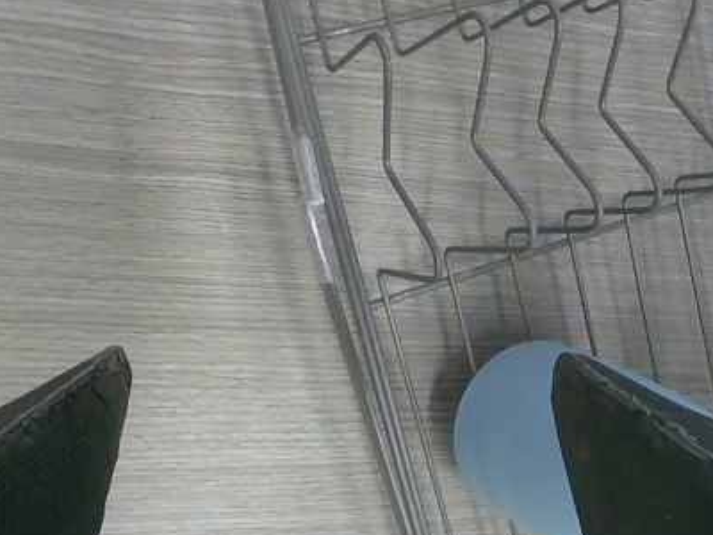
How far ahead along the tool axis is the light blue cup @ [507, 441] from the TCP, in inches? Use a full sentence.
The axial distance from the jaws to the light blue cup @ [507, 441] is 1.6 inches.
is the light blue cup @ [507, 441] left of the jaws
No
